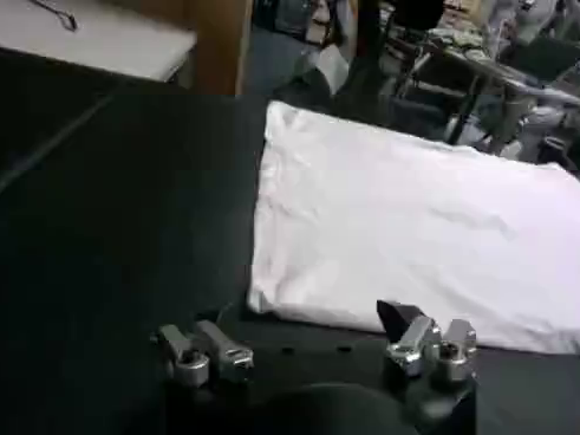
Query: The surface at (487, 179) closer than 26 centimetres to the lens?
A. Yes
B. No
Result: B.
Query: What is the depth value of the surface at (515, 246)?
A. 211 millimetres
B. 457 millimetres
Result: B.
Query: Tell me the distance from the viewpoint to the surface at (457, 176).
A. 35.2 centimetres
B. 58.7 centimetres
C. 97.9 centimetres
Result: B.
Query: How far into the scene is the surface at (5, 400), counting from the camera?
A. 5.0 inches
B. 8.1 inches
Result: B.
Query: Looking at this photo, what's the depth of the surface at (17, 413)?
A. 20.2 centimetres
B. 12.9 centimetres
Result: A.
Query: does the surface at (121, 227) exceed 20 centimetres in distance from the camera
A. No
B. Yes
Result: B.
